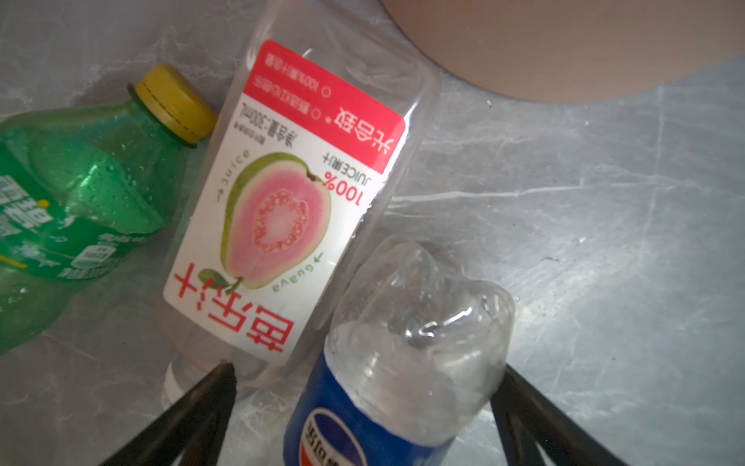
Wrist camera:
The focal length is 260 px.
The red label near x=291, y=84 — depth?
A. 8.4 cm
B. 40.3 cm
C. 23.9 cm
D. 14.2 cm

A

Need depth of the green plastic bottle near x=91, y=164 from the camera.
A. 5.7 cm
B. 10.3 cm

B

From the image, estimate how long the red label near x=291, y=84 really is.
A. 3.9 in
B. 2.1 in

B

